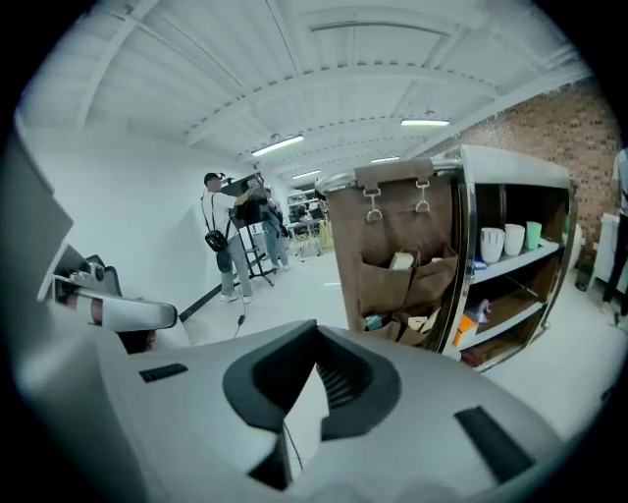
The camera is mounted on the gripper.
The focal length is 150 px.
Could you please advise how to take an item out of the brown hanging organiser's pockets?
Grip the item gently and lift it straight up so that the fabric pocket doesn't snag.

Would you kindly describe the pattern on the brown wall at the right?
Rows of bricks

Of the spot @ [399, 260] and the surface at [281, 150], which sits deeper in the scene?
The surface at [281, 150].

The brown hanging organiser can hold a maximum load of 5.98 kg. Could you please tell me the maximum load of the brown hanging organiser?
5.98 kg

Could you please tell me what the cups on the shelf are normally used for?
They are normally used for holding drinks.

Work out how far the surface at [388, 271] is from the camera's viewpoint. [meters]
0.25 m.

